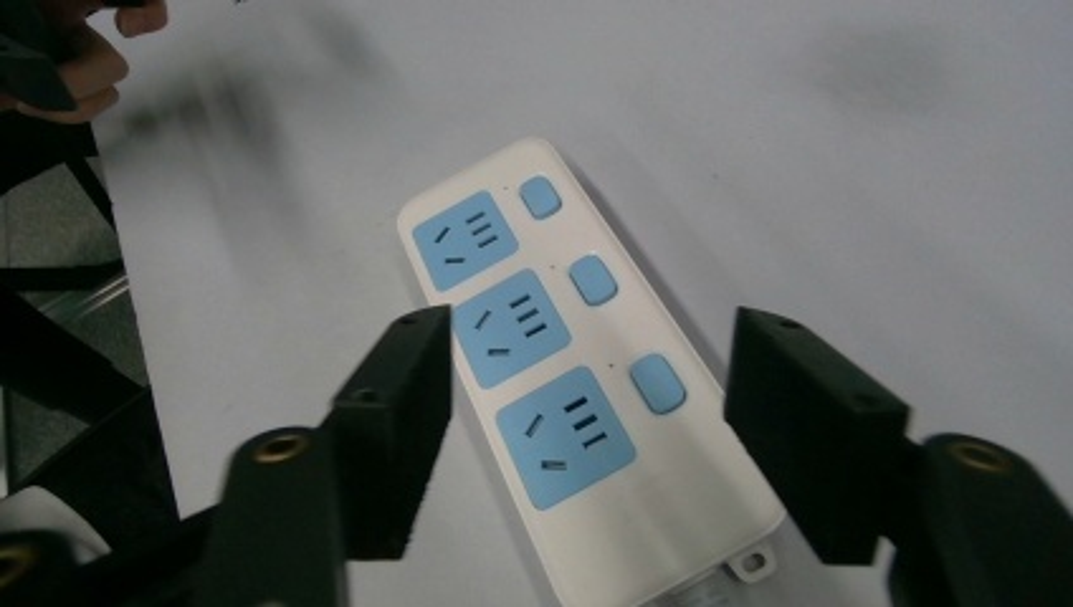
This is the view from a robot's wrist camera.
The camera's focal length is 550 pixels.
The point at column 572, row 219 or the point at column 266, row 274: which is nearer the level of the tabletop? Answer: The point at column 266, row 274 is lower.
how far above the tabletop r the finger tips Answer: I'd estimate 92 mm.
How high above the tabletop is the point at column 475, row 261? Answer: It's 30 mm up.
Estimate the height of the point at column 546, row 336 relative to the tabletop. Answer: Its height is 29 mm.
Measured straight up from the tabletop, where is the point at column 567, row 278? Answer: Its height is 29 mm.
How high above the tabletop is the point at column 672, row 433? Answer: Its height is 29 mm.
